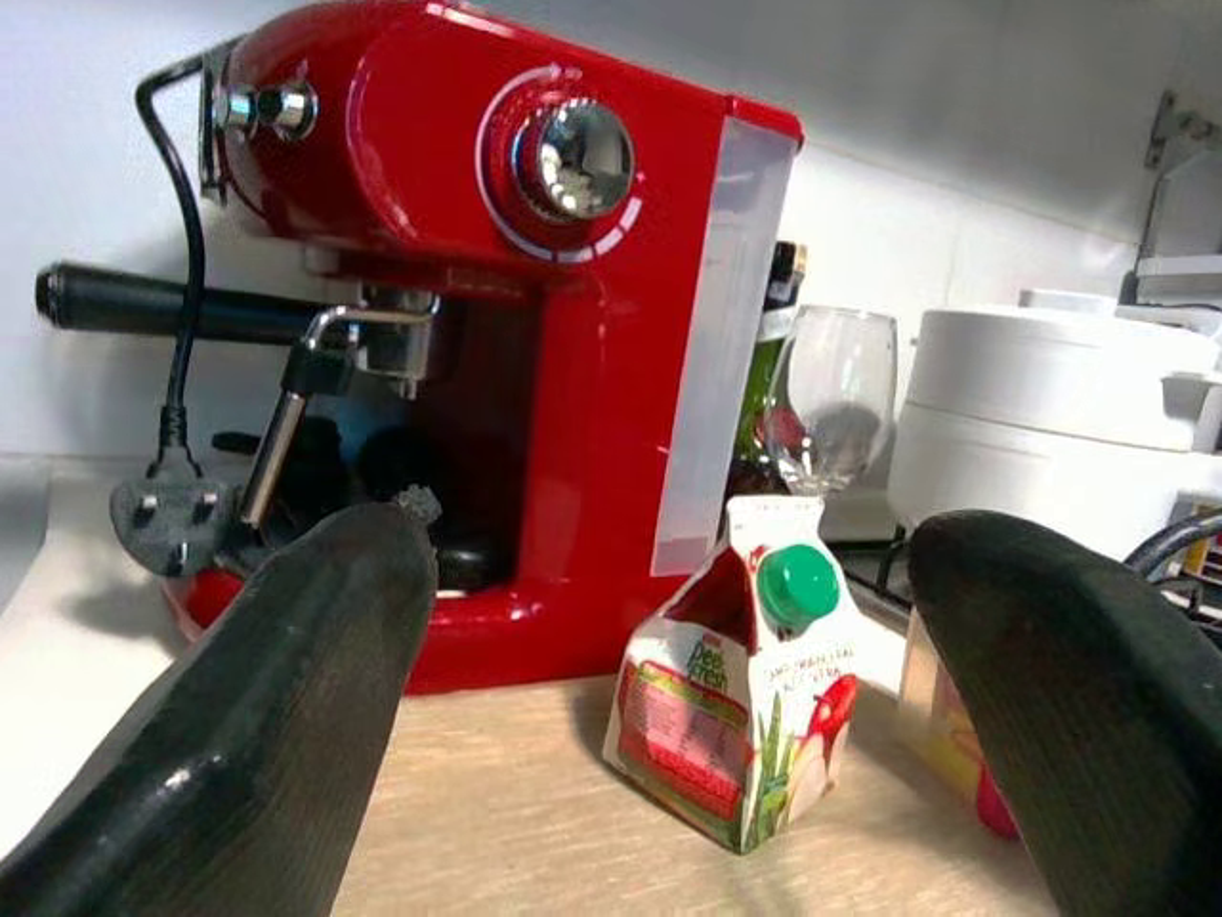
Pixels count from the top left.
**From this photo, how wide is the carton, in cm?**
Probably around 8.4 centimetres.

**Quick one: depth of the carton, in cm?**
Looks like 26.6 centimetres.

